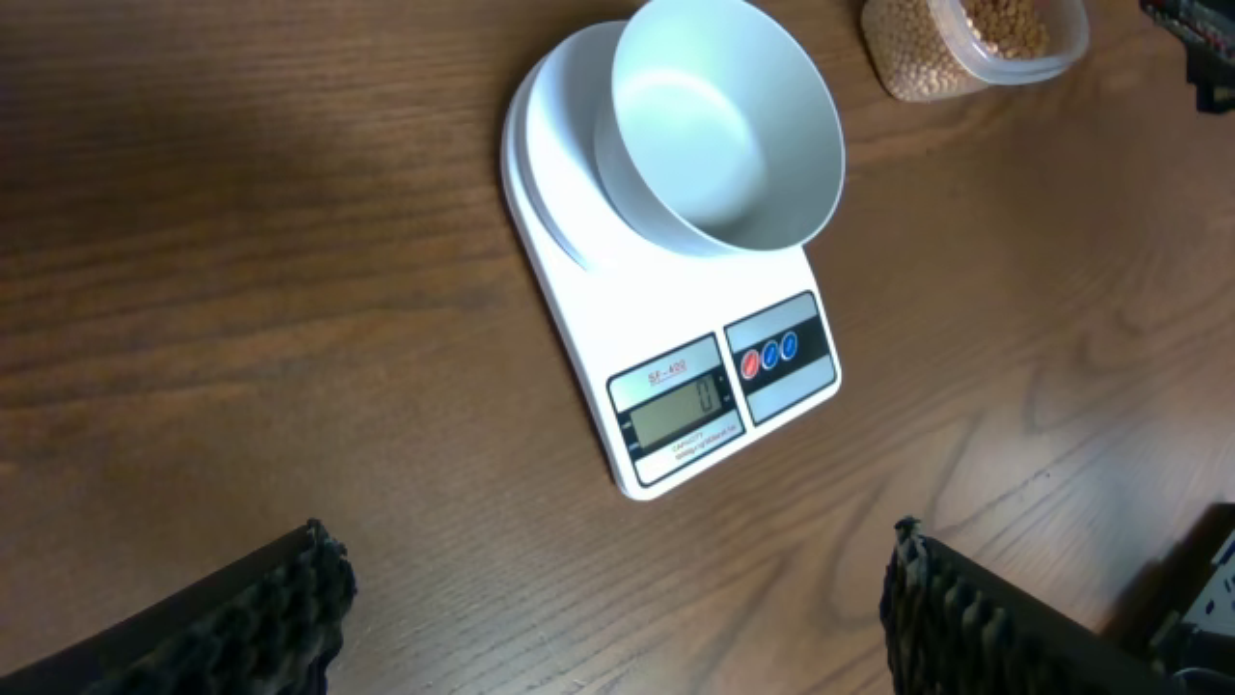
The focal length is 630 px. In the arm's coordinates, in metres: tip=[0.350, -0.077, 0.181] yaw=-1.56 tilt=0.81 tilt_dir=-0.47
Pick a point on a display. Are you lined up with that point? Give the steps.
Display: at (687, 404)
Spot straight below the gripper: (419, 525)
Offset right in the image ≈ 0.121 m
Offset up in the image ≈ 0.057 m
Image right, in the arm's axes = (cos(yaw), sin(yaw)) = (cos(-1.56), sin(-1.56)) = (0.011, -1.000)
Image up, in the arm's axes = (-sin(yaw), cos(yaw)) = (1.000, 0.011)
Move = offset right · image right + offset up · image up = 0.121 · (0.011, -1.000) + 0.057 · (1.000, 0.011) = (0.058, -0.120) m
Goal = tip + move = (0.350, -0.077) + (0.058, -0.120) = (0.408, -0.197) m
Length of the move = √(0.058² + (-0.120)²) = 0.133 m
Lined up (within 0.02 m)? 0.133 ≥ 0.02, so no
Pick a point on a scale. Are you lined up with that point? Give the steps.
Scale: at (697, 334)
Spot straight below the gripper: (419, 525)
Offset right in the image ≈ 0.123 m
Offset up in the image ≈ 0.092 m
Image right, in the arm's axes = (cos(yaw), sin(yaw)) = (cos(-1.56), sin(-1.56)) = (0.011, -1.000)
Image up, in the arm's axes = (-sin(yaw), cos(yaw)) = (1.000, 0.011)
Move = offset right · image right + offset up · image up = 0.123 · (0.011, -1.000) + 0.092 · (1.000, 0.011) = (0.093, -0.122) m
Goal = tip + move = (0.350, -0.077) + (0.093, -0.122) = (0.443, -0.199) m
Length of the move = √(0.093² + (-0.122)²) = 0.153 m
Lined up (within 0.02 m)? 0.153 ≥ 0.02, so no
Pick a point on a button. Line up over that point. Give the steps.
Button: at (753, 356)
Spot straight below the gripper: (419, 525)
Offset right in the image ≈ 0.160 m
Offset up in the image ≈ 0.085 m
Image right, in the arm's axes = (cos(yaw), sin(yaw)) = (cos(-1.56), sin(-1.56)) = (0.011, -1.000)
Image up, in the arm's axes = (-sin(yaw), cos(yaw)) = (1.000, 0.011)
Move = offset right · image right + offset up · image up = 0.160 · (0.011, -1.000) + 0.085 · (1.000, 0.011) = (0.087, -0.159) m
Goal = tip + move = (0.350, -0.077) + (0.087, -0.159) = (0.437, -0.236) m
Length of the move = √(0.087² + (-0.159)²) = 0.181 m
Lined up before moving (within 0.02 m)? 0.181 ≥ 0.02, so no
